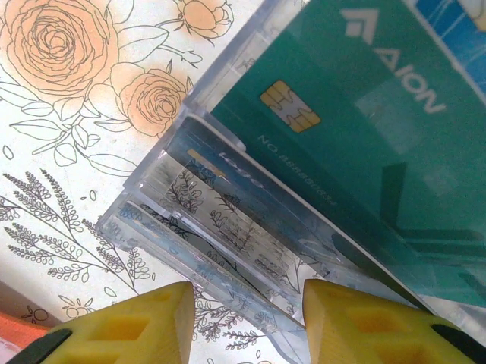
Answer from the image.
Input: Filling the blank in 'the blue card seen at [228, 163] is to the ___ of the teal card seen at [364, 129]', which word makes it true, left or right? Return JSON.
Output: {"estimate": "left"}
Input: If I poke the teal card seen at [364, 129] on its right side, will it slide toward the centre of the photo? Return JSON.
Output: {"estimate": "yes"}
Input: Leaving out the nearer of the blue card seen at [228, 163] and the teal card seen at [364, 129] to the camera, is the teal card seen at [364, 129] the one left? Return JSON.
Output: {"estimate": "no"}
